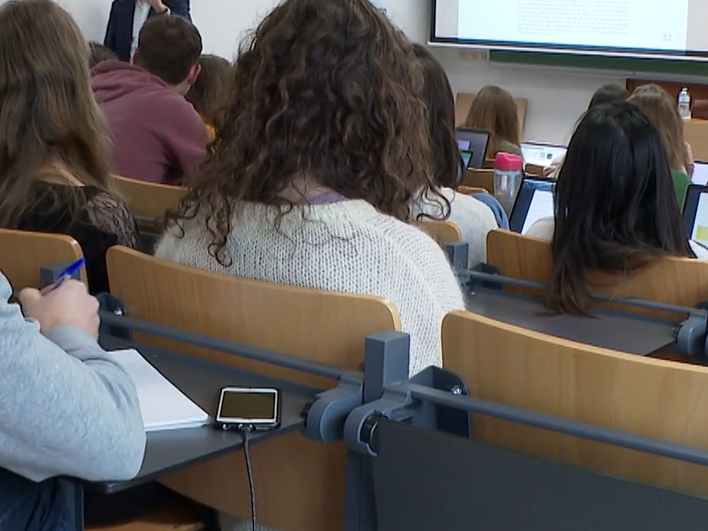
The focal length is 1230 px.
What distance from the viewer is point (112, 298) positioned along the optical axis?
1.99m

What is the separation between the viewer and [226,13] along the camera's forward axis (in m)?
7.83

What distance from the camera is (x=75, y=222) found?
2.54m

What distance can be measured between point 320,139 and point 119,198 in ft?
2.81

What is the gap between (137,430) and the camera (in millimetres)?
1330

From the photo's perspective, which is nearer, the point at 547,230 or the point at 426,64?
the point at 547,230

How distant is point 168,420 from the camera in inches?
59.3

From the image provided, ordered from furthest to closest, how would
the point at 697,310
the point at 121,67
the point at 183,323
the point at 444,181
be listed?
the point at 121,67 > the point at 444,181 > the point at 697,310 > the point at 183,323

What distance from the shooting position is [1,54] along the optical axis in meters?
2.76

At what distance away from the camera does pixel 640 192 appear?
2.45m

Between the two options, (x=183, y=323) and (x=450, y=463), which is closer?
(x=450, y=463)

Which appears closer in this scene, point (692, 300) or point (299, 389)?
point (299, 389)

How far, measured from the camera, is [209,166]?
2032 mm

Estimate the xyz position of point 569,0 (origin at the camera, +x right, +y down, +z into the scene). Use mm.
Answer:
(1614, -1987, 9134)

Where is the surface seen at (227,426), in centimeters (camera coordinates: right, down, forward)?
(-15, 19, 150)

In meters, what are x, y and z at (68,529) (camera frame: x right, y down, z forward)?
(-0.36, 0.33, 1.56)

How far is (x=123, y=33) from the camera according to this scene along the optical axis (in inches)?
270

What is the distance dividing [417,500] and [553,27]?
8188 millimetres

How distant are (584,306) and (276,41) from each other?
80 centimetres

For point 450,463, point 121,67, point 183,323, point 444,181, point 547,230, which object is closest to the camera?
point 450,463

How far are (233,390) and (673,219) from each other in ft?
4.12

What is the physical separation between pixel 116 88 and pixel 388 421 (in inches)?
108

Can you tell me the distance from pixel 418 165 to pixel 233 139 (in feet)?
1.02
